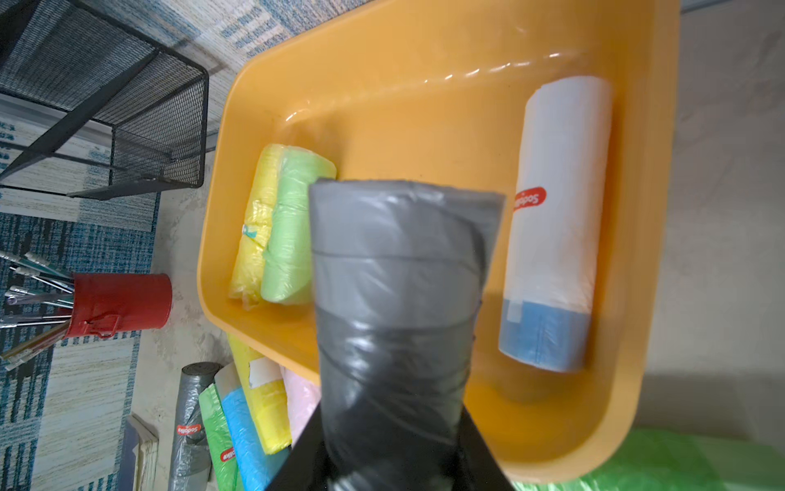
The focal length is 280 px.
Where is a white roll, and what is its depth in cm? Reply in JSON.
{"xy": [557, 215], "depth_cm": 14.6}
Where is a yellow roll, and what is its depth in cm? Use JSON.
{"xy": [265, 397], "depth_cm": 26.3}
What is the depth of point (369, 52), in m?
0.229
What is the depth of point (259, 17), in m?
0.254
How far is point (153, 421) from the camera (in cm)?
47.1
